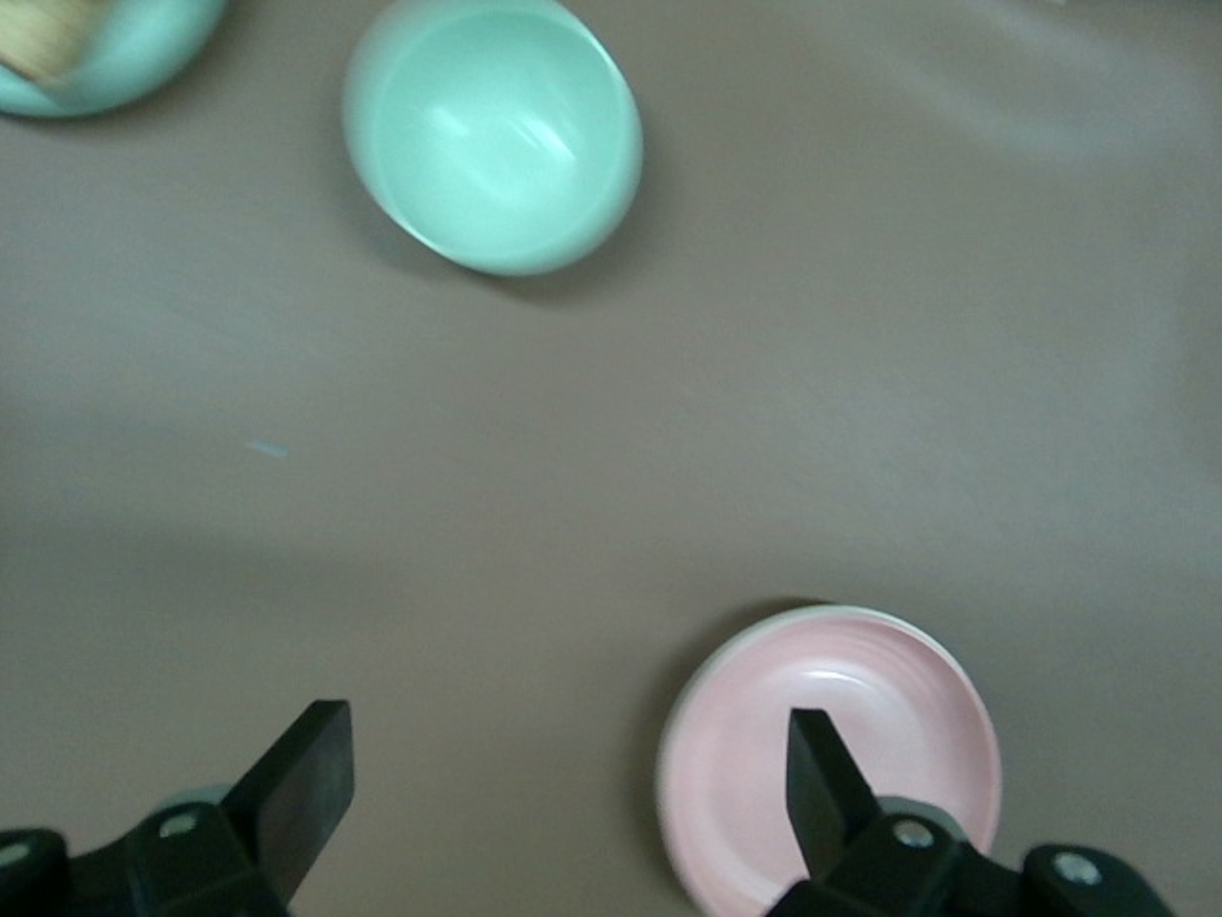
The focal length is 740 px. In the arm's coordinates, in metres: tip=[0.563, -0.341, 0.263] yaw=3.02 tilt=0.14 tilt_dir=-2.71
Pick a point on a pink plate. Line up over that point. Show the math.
Pink plate: at (902, 702)
Spot straight below the gripper: (545, 569)
Gap right in the picture ~ 0.208 m
Gap up in the picture ~ -0.083 m
Picture right, in the arm's axes = (cos(yaw), sin(yaw)) = (cos(3.02), sin(3.02)) = (-0.993, 0.121)
Picture up, in the arm's axes = (-sin(yaw), cos(yaw)) = (-0.121, -0.993)
Move = gap right * picture right + gap up * picture up = 0.208 * (-0.993, 0.121) + (-0.083) * (-0.121, -0.993) = (-0.197, 0.108) m
Goal = tip + move = (0.563, -0.341) + (-0.197, 0.108) = (0.366, -0.233) m
Length of the move = sqrt((-0.197)**2 + 0.108**2) = 0.225 m
Already lined up (within 0.02 m)? 0.225 >= 0.02, so no
